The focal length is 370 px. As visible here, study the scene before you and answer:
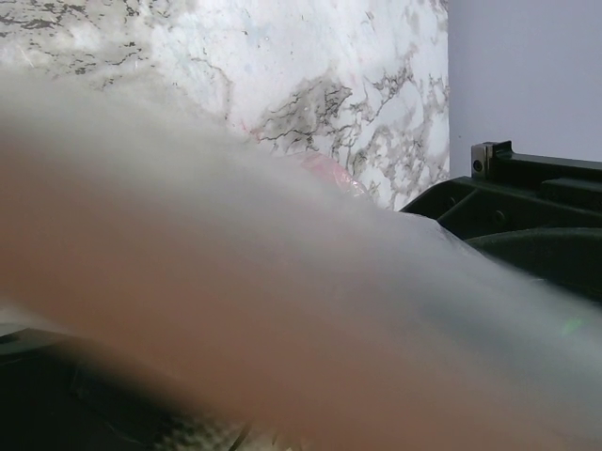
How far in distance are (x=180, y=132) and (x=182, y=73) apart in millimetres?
23

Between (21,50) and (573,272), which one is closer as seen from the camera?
(21,50)

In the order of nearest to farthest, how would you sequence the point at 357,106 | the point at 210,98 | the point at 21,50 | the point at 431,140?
the point at 21,50
the point at 210,98
the point at 357,106
the point at 431,140

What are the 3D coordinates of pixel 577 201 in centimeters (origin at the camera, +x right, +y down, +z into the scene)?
(10.2, -1.1, 13.5)

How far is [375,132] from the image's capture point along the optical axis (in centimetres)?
30.8

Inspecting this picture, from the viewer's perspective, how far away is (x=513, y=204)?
15.5 centimetres

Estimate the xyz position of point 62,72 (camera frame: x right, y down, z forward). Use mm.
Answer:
(-73, -47, 110)

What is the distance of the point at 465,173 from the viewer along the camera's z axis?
0.56 metres

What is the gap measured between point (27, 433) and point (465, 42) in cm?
58.0

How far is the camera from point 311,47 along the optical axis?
21.8 centimetres

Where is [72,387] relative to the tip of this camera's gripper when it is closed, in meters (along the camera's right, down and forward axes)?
(-0.038, 0.012, -0.079)

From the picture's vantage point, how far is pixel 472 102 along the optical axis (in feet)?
1.69

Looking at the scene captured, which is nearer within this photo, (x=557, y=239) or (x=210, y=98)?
(x=557, y=239)

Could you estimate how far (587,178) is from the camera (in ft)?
0.47

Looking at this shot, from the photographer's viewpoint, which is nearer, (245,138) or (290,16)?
(245,138)

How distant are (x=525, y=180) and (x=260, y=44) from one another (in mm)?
142

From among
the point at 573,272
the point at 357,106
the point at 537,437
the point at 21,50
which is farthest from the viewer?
the point at 357,106

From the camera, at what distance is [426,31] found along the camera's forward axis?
397 millimetres

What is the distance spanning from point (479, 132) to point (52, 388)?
57.6 cm

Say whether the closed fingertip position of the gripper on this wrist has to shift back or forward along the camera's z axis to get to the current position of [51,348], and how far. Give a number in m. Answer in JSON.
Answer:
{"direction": "back", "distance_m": 0.082}

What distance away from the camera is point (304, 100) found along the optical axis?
0.22 meters

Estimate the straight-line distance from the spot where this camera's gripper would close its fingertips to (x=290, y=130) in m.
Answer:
0.10

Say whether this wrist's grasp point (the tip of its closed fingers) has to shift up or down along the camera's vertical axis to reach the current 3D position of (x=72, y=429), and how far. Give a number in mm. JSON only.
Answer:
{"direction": "down", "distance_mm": 21}

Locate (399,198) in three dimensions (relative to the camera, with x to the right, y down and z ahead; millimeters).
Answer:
(96, -32, 371)

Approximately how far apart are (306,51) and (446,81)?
1.121 ft

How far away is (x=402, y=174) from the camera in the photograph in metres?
0.37

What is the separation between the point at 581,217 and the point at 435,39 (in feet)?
1.22
